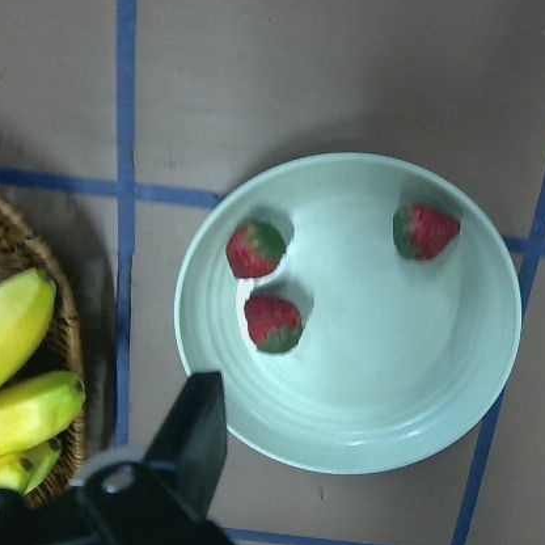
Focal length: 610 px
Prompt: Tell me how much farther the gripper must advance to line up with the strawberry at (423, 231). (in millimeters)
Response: ~173 mm.

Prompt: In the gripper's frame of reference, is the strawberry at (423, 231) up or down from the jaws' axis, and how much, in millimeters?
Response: 4 mm up.

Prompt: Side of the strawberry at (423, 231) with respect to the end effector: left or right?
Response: Right.

